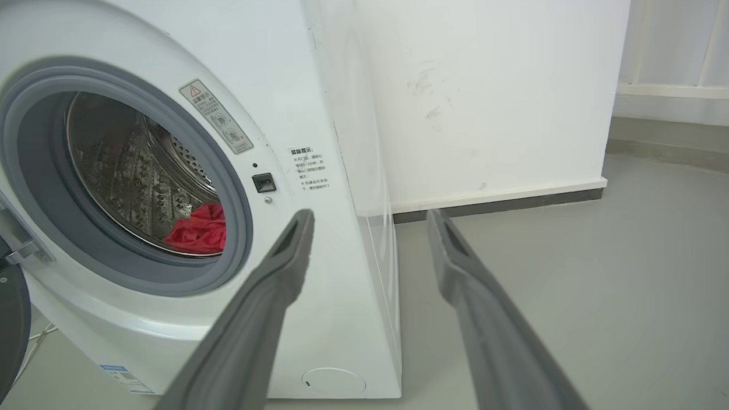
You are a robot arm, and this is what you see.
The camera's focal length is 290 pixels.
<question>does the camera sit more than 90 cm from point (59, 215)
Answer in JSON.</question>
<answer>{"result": false}</answer>
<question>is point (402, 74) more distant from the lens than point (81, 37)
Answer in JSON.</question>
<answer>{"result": true}</answer>
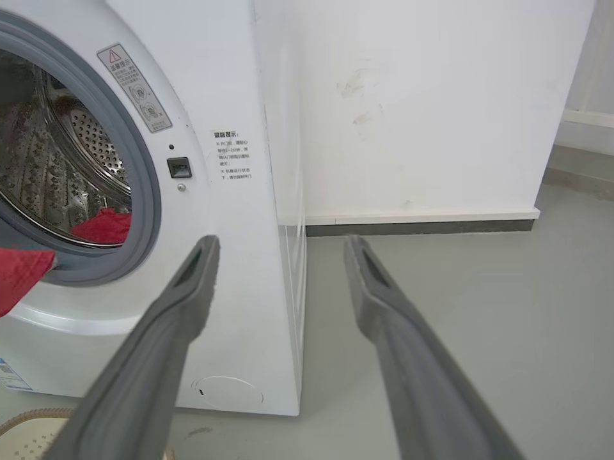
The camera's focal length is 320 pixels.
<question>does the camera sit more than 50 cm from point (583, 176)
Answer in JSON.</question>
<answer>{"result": true}</answer>
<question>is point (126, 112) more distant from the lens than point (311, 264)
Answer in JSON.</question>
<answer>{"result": false}</answer>
